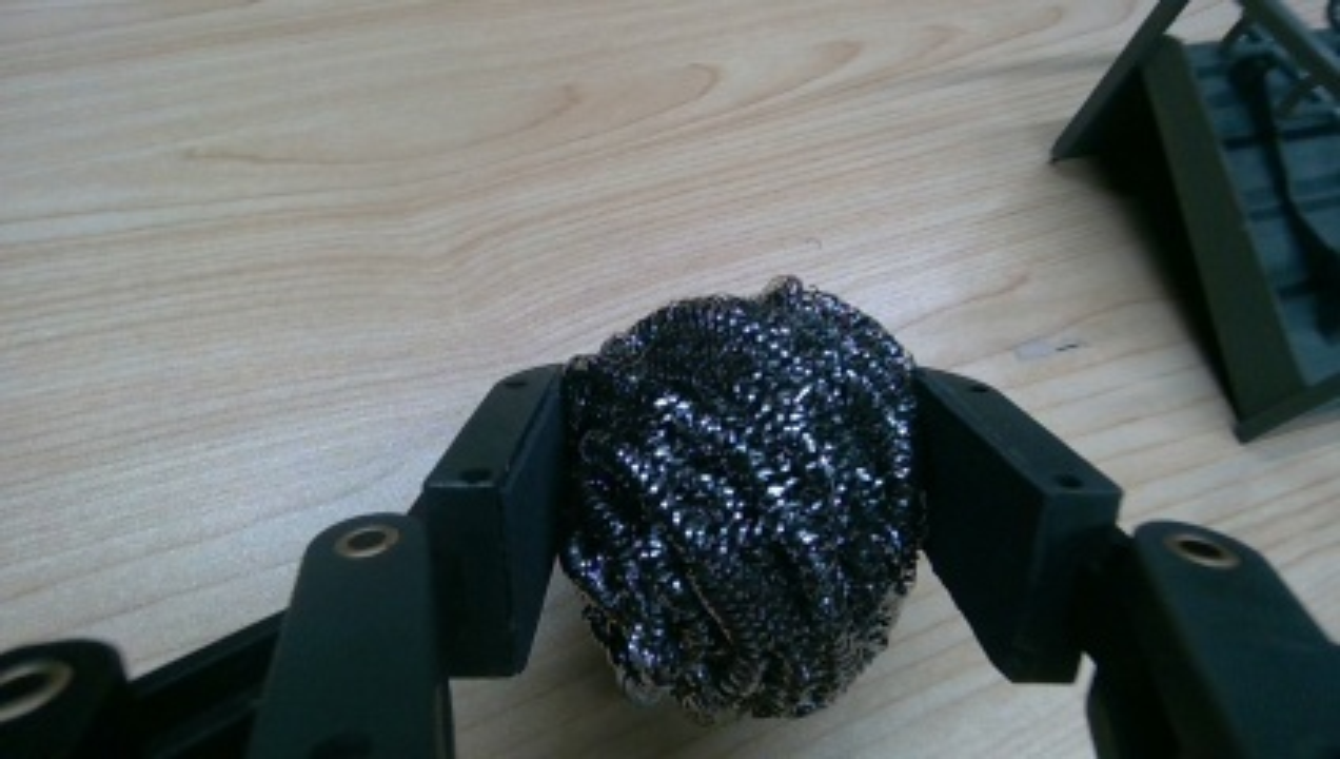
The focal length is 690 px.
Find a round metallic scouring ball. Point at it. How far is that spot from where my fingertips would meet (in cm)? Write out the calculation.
Where the fingertips would meet: pixel (728, 425), depth ≈ 11.4 cm
Round metallic scouring ball: pixel (747, 520), depth ≈ 7.4 cm
Forward = object depth − fingertip depth = 7.4 − 11.4 = -4.0 cm
Right of the fingertips ≈ -0.1 cm
Down from the fingertips ≈ 0.8 cm
Distance = √(forward² + right² + down²) = √((-4.0)² + (-0.1)² + 0.8²) = 4.1 cm
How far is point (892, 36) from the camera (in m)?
0.220
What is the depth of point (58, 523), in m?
0.124
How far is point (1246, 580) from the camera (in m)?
0.060
